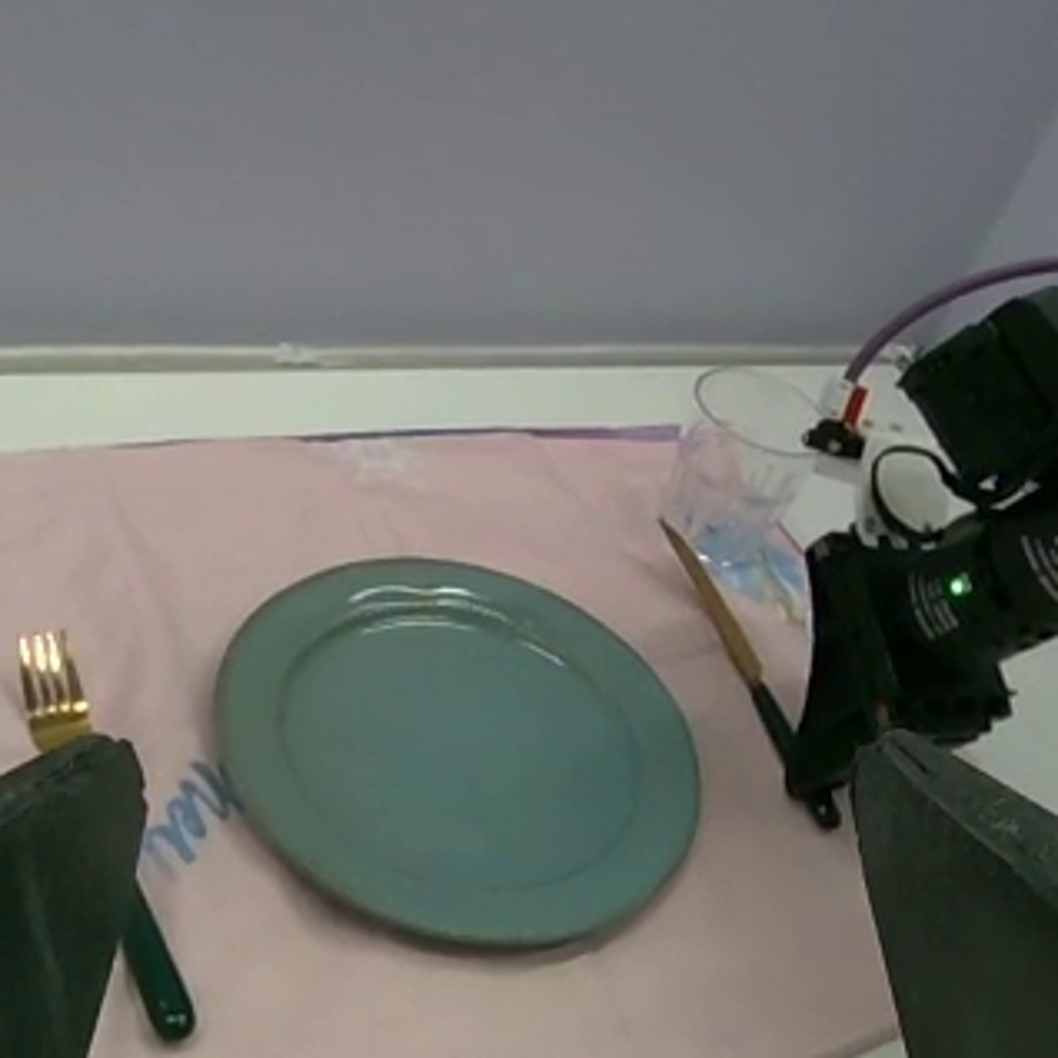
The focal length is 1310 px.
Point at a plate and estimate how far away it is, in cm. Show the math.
Location: (460, 746)
Opposite edges: (217, 675), (693, 834)
Size in the image = √((693 − 217)² + (834 − 675)²) = 502 px
Physical size ≈ 22.1 cm
Distance = focal length × physical size / size in the image = 1310 × 22.1 / 502 = 57.7 cm
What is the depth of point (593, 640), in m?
0.654
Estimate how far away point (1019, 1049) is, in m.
0.102
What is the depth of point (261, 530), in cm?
65.9
